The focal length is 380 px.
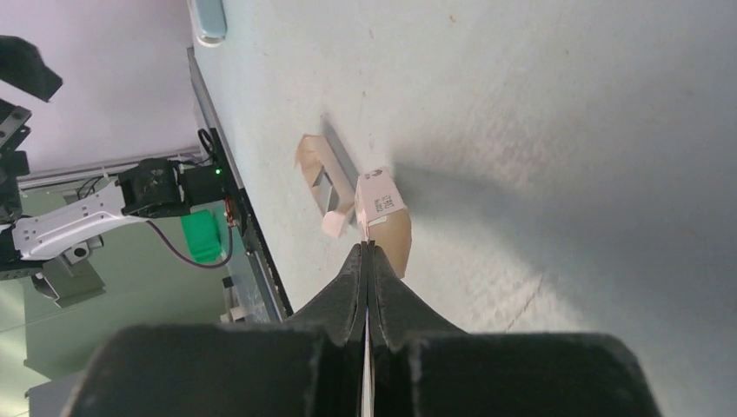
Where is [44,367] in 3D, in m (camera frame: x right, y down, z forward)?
(-1.577, 0.764, 1.790)

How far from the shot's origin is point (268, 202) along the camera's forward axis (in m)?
0.436

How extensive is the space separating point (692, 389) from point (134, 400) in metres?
0.119

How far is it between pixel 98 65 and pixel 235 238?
0.407m

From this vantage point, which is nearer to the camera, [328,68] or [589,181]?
[589,181]

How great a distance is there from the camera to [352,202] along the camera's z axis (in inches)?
8.71

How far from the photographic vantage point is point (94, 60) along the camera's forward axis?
26.75 inches

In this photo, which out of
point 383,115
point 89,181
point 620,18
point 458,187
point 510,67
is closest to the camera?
point 620,18

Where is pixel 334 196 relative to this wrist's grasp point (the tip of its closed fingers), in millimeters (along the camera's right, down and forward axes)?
(-21, -24, 76)

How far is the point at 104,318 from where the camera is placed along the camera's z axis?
1725 mm

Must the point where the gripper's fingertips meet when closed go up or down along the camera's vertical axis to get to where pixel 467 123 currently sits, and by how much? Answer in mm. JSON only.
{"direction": "up", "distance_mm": 48}

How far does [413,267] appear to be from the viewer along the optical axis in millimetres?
192

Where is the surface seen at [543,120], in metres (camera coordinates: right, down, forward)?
(0.050, -0.026, 0.109)

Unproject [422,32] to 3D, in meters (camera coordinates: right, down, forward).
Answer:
(0.020, -0.068, 0.144)

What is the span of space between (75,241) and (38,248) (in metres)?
0.045

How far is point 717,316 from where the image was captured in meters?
0.083

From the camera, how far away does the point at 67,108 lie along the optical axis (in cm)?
72.6

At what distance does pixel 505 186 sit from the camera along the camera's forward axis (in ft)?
0.418

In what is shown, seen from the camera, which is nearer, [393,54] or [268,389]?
[268,389]

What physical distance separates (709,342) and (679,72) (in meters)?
0.062

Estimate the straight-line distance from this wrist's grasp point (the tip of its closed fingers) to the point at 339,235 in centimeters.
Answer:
9.0

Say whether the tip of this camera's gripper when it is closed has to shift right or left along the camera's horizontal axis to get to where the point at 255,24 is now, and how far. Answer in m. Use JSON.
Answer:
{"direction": "left", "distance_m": 0.100}

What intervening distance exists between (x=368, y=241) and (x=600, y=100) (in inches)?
3.46

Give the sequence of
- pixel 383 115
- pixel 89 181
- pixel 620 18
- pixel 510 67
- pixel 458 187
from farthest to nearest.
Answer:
pixel 89 181 > pixel 383 115 > pixel 458 187 > pixel 510 67 > pixel 620 18

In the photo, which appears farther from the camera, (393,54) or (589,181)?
(393,54)

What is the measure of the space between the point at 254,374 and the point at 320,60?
0.739ft

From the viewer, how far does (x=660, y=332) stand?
0.309 feet
